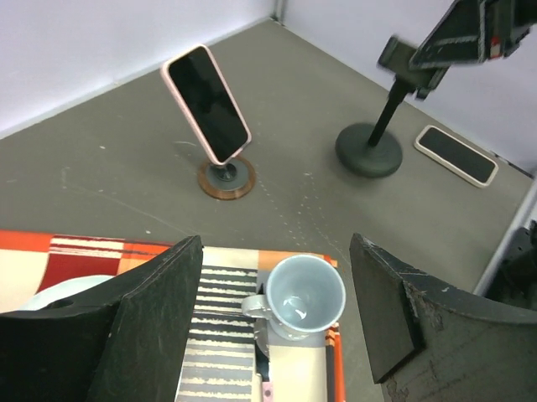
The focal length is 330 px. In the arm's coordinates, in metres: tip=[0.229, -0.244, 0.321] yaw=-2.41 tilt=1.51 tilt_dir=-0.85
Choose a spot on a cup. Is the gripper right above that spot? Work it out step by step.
Cup: pixel (303, 301)
Spot straight below the gripper: (248, 366)
Gap right in the picture ≈ 0.064 m
Gap up in the picture ≈ 0.073 m
Picture right, in the arm's axes = (cos(yaw), sin(yaw)) = (cos(-2.41), sin(-2.41)) = (-0.744, -0.668)
Picture up, in the arm's axes = (-sin(yaw), cos(yaw)) = (0.668, -0.744)
Move = gap right · picture right + gap up · picture up = 0.064 · (-0.744, -0.668) + 0.073 · (0.668, -0.744) = (0.001, -0.097) m
New position = tip + move = (0.229, -0.244) + (0.001, -0.097) = (0.230, -0.341) m
Length of the move = √(0.001² + (-0.097)²) = 0.097 m
Lined up (within 0.02 m)? 0.097 ≥ 0.02, so no
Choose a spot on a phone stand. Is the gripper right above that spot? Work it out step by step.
Phone stand: pixel (228, 182)
Spot straight below the gripper: (248, 366)
Gap right in the picture ≈ -0.048 m
Gap up in the picture ≈ 0.264 m
Picture right, in the arm's axes = (cos(yaw), sin(yaw)) = (cos(-2.41), sin(-2.41)) = (-0.744, -0.668)
Picture up, in the arm's axes = (-sin(yaw), cos(yaw)) = (0.668, -0.744)
Move = gap right · picture right + gap up · picture up = -0.048 · (-0.744, -0.668) + 0.264 · (0.668, -0.744) = (0.212, -0.164) m
New position = tip + move = (0.229, -0.244) + (0.212, -0.164) = (0.441, -0.408) m
Length of the move = √(0.212² + (-0.164)²) = 0.268 m
Lined up (within 0.02 m)? 0.268 ≥ 0.02, so no
